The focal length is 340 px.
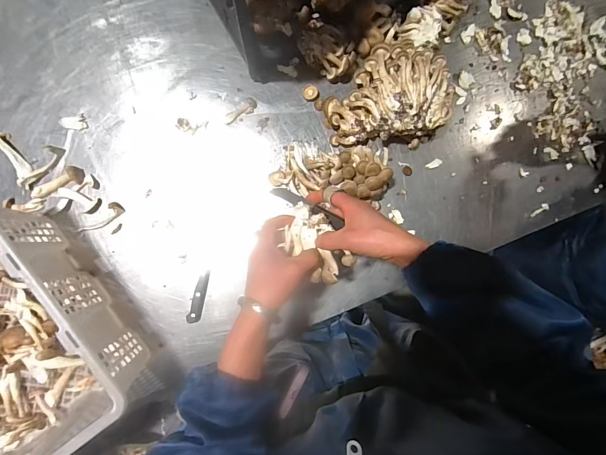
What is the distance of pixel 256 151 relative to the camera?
0.621 metres

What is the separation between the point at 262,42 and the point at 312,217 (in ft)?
1.200

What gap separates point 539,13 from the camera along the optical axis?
670 mm

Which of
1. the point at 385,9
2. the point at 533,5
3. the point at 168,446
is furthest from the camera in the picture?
the point at 533,5

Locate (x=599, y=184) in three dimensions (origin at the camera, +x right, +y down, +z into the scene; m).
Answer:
(0.593, -0.087, 0.658)

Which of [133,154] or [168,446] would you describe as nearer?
[168,446]

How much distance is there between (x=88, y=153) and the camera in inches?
24.00

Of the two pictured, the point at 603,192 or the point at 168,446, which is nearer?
the point at 168,446

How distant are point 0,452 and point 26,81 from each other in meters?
0.636

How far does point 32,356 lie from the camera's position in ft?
1.869

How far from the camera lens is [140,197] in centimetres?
61.0

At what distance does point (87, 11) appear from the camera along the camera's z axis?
2.049ft

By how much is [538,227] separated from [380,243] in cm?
46.8

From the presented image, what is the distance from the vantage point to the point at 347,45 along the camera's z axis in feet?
1.962

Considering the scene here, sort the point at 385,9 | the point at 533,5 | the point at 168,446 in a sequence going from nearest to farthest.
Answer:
the point at 168,446 < the point at 385,9 < the point at 533,5

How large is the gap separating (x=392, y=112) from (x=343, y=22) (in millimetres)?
188

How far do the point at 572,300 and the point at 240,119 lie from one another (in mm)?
735

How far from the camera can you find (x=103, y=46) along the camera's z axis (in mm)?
623

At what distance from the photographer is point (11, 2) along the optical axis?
2.033ft

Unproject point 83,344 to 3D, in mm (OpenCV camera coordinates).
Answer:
(-285, 152, 458)

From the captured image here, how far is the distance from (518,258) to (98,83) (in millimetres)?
923

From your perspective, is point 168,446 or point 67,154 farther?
point 67,154

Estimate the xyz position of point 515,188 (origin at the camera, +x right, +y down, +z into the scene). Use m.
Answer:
(0.415, -0.076, 0.649)
